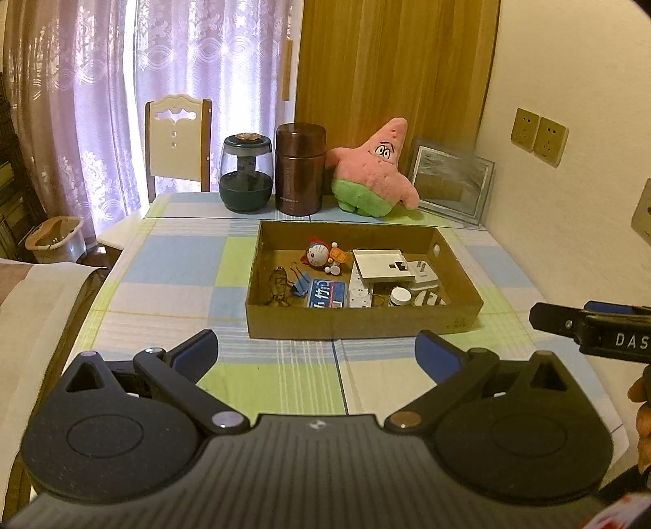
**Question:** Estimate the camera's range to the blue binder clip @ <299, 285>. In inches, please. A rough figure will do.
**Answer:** approx. 18 inches

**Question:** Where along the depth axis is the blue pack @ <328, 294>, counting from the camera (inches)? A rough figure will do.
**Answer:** approx. 17 inches

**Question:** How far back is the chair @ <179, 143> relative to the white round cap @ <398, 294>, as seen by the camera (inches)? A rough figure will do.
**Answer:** approx. 29 inches

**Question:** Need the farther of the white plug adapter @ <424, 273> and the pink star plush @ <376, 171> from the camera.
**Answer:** the pink star plush

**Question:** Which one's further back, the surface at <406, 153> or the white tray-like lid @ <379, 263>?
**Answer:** the surface at <406, 153>

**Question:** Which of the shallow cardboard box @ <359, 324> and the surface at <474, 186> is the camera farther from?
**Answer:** the surface at <474, 186>

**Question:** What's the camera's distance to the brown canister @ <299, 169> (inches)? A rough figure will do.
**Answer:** approx. 25 inches

